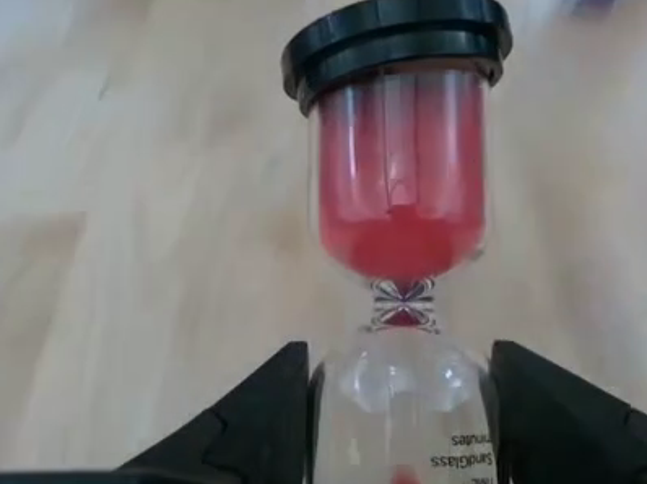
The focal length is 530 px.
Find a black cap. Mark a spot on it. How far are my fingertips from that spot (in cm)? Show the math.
Where the fingertips would meet: pixel (397, 360), depth ≈ 11.0 cm
Black cap: pixel (403, 26), depth ≈ 8.6 cm
Ahead = object depth - fingertip depth = 8.6 - 11.0 = -2.4 cm
Right of the fingertips ≈ -0.1 cm
Down from the fingertips ≈ -5.9 cm
Distance = √(ahead² + right² + down²) = √((-2.4)² + (-0.1)² + (-5.9)²) = 6.4 cm
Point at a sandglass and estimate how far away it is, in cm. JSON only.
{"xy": [394, 62], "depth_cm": 8.7}
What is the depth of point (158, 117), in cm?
24.6
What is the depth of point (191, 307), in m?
0.186
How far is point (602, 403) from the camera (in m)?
0.076
